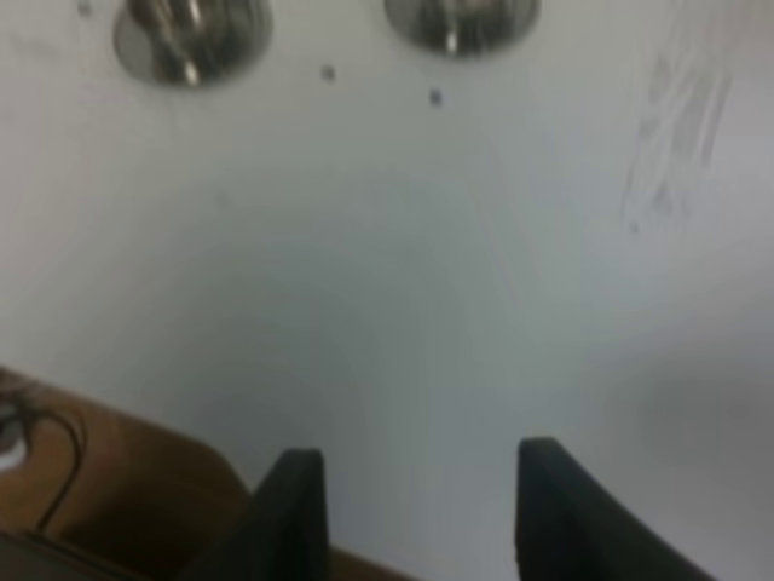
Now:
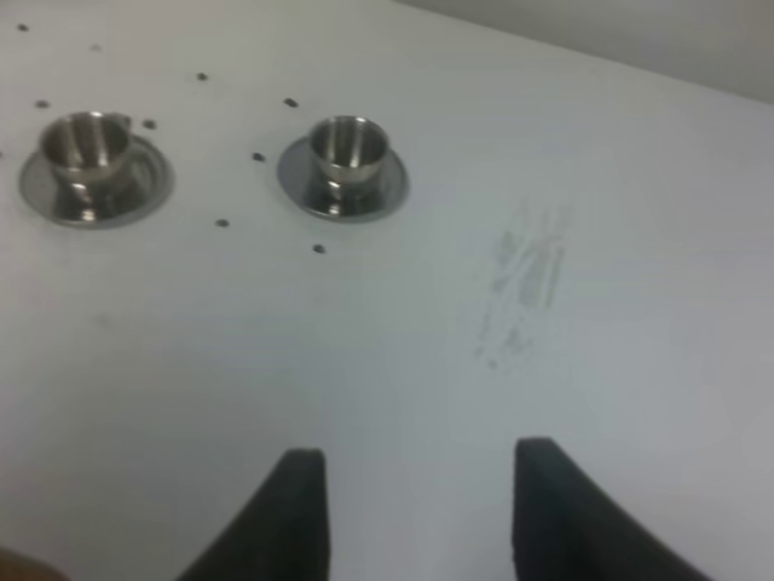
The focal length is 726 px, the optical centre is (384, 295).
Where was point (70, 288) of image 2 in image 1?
[183, 165]
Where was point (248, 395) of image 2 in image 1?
[369, 280]
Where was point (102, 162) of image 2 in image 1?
[193, 11]
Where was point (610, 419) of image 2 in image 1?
[769, 294]
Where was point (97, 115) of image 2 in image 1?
out of view
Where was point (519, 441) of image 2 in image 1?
[661, 324]
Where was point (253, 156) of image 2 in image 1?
out of view
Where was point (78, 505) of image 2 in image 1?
[221, 398]
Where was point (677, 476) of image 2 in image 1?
out of view
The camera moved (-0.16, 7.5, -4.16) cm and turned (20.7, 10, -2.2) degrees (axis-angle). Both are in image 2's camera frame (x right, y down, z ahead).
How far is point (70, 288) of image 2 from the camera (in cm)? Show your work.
Same point in image 1: (183, 165)
Lens distortion: small
Without the rotation = (183, 165) rotated by (-20.7, -10, 2.2) degrees = (38, 420)
Parallax in y = 420 - 288 = 132 px
Pixels from centre = 420 - 295 = 125 px
Depth = (focal length * move down - pixels from centre * move ahead) / parallax = (726 * 7.5 - 125 * (-4.16)) / 132 = (5445 - (-520)) / 132 = 5965 / 132 = 45.2 cm
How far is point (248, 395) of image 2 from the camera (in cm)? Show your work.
Same point in image 1: (369, 280)
Lens distortion: small
Without the rotation = (369, 280) rotated by (-20.7, -10, 2.2) degrees = (229, 552)
Parallax in y = 552 - 395 = 157 px
Pixels from centre = 552 - 295 = 257 px
Depth = (focal length * move down - pixels from centre * move ahead) / parallax = (726 * 7.5 - 257 * (-4.16)) / 157 = (5445 - (-1069.12)) / 157 = 6514.12 / 157 = 41.5 cm
